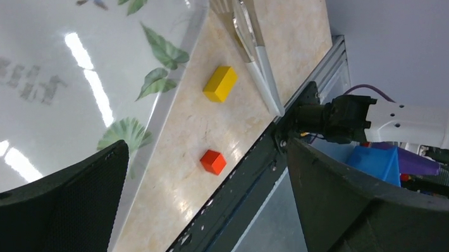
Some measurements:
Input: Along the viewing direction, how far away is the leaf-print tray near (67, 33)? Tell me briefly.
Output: I'd estimate 25.6 cm.
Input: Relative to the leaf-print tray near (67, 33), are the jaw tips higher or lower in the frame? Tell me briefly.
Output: The jaw tips are lower in the frame.
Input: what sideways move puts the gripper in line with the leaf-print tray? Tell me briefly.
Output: Looks like 13.2 cm to the left.
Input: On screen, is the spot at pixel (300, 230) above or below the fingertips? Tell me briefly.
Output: In the camera image, the spot at pixel (300, 230) is below the fingertips.
